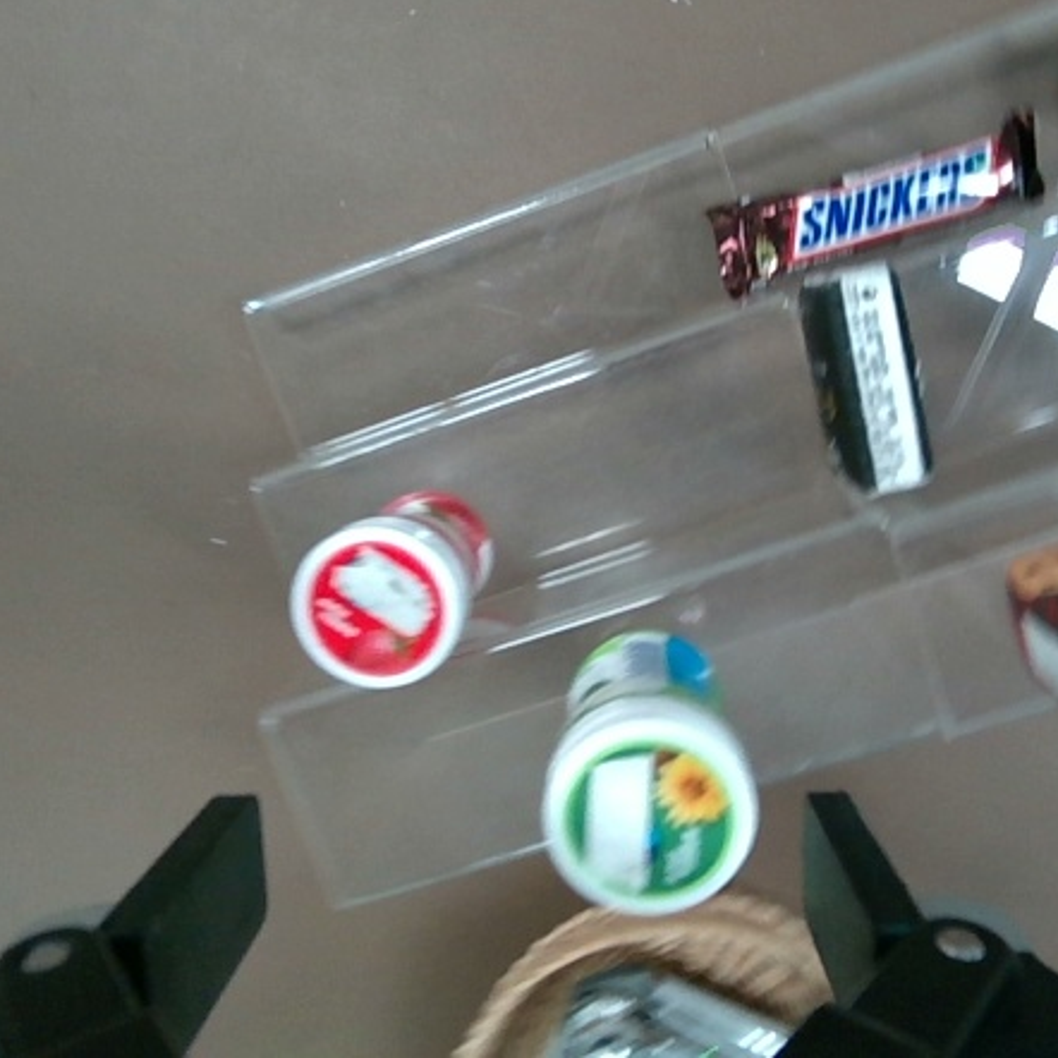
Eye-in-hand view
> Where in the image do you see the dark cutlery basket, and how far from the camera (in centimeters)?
I can't find the dark cutlery basket in this picture.
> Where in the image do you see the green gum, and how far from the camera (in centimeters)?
(649, 800), 24 centimeters
